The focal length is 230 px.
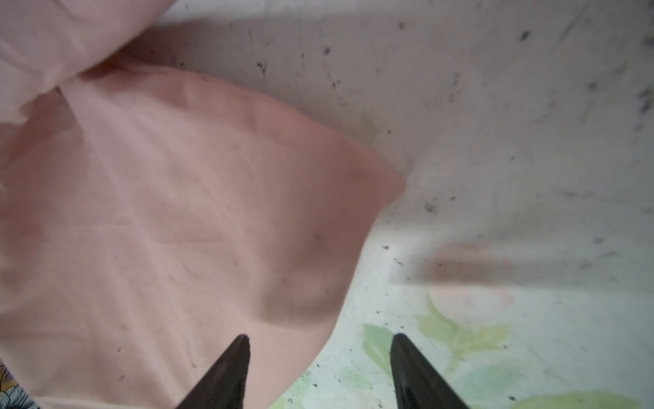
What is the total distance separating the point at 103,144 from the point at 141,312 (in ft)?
0.329

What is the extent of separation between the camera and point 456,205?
89 mm

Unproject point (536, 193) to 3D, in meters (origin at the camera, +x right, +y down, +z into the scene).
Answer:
(0.075, -0.008, 0.080)

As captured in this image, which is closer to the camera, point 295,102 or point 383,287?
point 295,102

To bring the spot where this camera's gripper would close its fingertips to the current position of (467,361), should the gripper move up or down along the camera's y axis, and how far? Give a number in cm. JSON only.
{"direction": "down", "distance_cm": 2.0}

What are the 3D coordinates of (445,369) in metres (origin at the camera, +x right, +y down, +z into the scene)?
(0.069, 0.079, 0.127)

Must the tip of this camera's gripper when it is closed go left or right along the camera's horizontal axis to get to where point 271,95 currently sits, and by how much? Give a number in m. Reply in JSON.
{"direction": "left", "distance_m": 0.019}

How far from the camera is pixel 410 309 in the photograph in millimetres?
117

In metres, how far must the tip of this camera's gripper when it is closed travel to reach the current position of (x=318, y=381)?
0.097

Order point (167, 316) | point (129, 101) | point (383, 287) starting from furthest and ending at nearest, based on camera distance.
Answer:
point (167, 316) > point (383, 287) > point (129, 101)

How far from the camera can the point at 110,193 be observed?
11.3 cm

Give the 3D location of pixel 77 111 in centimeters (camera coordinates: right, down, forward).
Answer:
(-10.1, -4.1, 9.5)

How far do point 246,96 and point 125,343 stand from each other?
0.600 feet

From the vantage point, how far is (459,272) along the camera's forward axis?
101 mm

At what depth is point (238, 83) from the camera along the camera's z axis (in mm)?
93

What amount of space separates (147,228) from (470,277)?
0.508 feet

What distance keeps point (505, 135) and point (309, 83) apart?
7.0cm

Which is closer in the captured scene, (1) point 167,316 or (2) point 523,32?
(2) point 523,32

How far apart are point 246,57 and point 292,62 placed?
0.061ft

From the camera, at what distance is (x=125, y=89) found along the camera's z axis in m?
0.089

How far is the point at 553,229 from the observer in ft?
0.272

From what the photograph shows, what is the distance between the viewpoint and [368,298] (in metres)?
0.123

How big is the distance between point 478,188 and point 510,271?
0.122 ft

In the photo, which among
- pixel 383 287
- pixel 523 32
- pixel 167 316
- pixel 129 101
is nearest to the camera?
pixel 523 32

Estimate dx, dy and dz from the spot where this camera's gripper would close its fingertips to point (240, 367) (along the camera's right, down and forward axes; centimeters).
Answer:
(-2.7, 0.0, -1.3)

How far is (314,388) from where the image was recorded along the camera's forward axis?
0.573ft

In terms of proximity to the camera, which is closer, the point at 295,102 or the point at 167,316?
the point at 295,102
